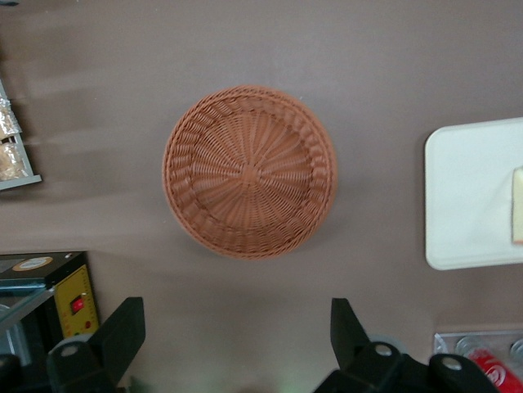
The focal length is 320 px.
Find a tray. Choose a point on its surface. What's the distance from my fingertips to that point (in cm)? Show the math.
Where the fingertips would meet: at (240, 302), depth: about 16.3 cm
Tray: at (467, 196), depth: about 57.4 cm
Forward = object depth - fingertip depth = 57.4 - 16.3 = 41.1 cm
Right of the fingertips: about 38.3 cm
Down from the fingertips: about -6.0 cm
Straight-line distance = sqrt(forward^2 + right^2 + down^2) = sqrt(41.1^2 + 38.3^2 + (-6.0)^2) = 56.5 cm
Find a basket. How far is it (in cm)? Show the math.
Pixel: (249, 173)
Opposite edges: (192, 107), (308, 237)
Size in pixels = sqrt((308 - 192)^2 + (237 - 107)^2) = 174 px
Physical size: about 28.9 cm
Depth = focal length * physical size / size in pixels = 320 * 28.9 / 174 = 53.1 cm
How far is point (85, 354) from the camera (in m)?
0.10
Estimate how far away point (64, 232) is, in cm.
62.9
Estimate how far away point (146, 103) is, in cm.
56.4
